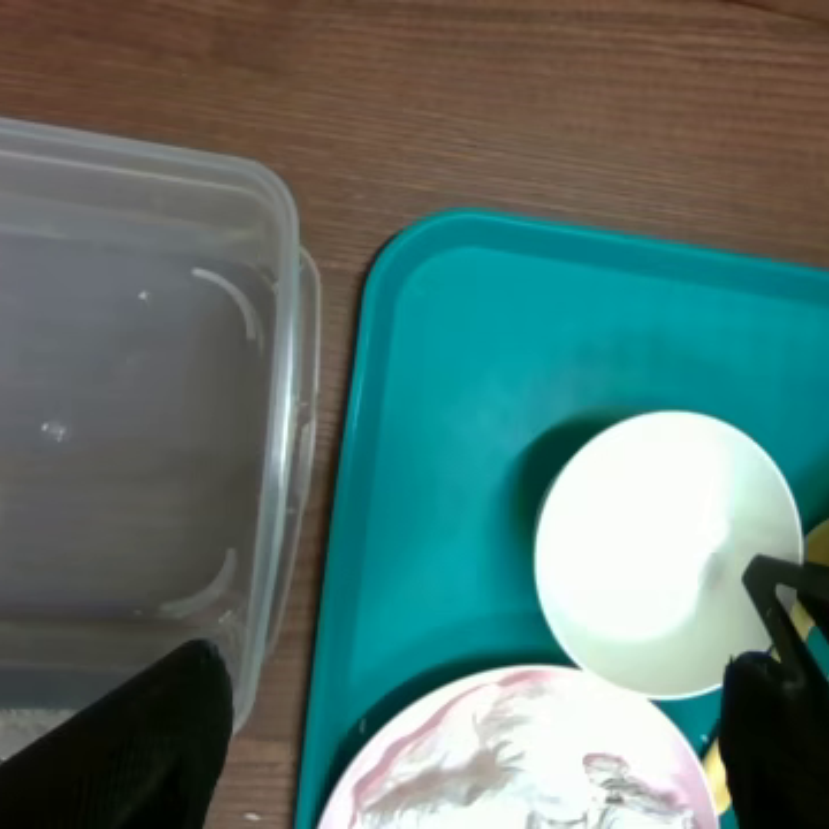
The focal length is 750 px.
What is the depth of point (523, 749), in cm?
31.9
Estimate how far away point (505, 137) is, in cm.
35.2
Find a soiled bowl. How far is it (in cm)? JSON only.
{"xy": [668, 505], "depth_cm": 34.5}
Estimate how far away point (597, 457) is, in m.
0.328
